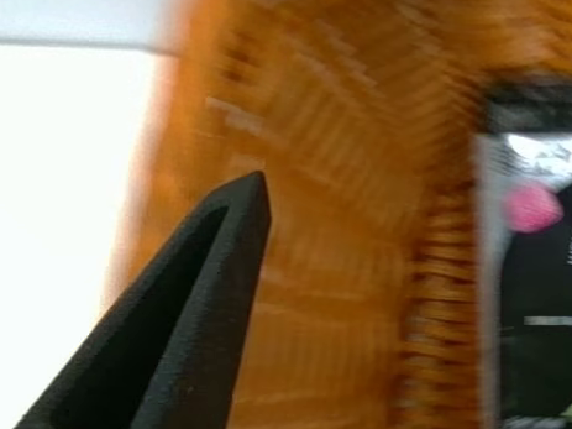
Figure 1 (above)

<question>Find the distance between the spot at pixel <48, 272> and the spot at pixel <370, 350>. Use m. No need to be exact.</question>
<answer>0.11 meters</answer>
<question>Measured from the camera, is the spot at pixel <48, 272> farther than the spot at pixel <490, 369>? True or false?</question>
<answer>True</answer>
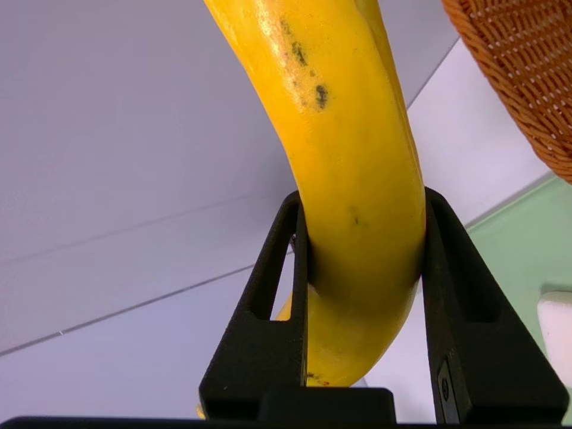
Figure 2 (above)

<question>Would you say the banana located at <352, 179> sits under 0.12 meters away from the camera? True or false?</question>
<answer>True</answer>
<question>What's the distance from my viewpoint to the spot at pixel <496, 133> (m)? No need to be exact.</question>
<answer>0.36 meters</answer>
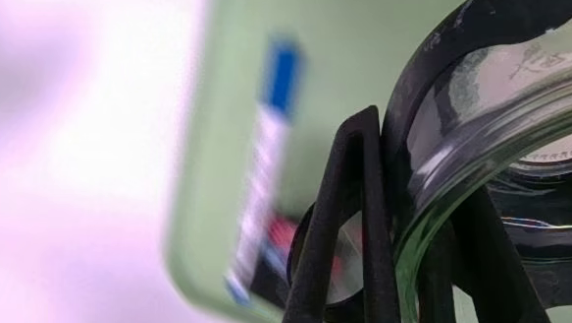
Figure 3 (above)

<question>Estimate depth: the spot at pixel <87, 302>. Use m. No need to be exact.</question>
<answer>0.44 meters</answer>
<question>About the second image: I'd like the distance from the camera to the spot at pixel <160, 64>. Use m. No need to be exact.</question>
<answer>0.30 meters</answer>
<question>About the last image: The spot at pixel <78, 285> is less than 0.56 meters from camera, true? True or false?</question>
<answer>True</answer>
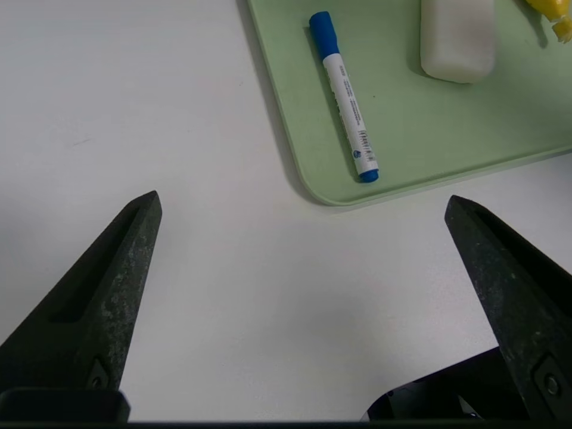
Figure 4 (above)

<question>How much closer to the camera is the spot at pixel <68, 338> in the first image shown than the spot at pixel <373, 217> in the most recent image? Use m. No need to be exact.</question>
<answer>0.05 meters</answer>
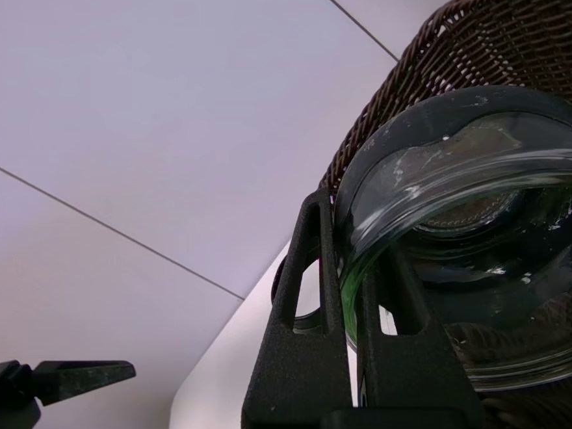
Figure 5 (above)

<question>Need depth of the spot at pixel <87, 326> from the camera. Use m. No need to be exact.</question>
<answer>0.61 meters</answer>
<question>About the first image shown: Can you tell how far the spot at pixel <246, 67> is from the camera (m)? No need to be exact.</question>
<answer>0.16 meters</answer>
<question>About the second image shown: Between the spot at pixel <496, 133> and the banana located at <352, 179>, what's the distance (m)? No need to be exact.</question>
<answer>0.34 meters</answer>
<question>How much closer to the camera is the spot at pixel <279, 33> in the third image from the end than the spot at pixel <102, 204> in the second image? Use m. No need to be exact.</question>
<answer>0.07 meters</answer>
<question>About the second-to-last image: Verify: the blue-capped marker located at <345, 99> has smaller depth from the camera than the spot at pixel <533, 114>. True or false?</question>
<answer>True</answer>
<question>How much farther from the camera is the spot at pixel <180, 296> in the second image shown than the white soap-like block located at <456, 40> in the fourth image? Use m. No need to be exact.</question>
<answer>0.51 meters</answer>
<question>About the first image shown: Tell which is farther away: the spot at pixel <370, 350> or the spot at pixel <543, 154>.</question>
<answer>The spot at pixel <370, 350></answer>
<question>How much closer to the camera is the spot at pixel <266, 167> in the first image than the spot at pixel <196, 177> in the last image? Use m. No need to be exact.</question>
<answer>0.40 meters</answer>
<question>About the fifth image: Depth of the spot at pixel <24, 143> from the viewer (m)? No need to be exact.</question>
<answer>0.52 meters</answer>
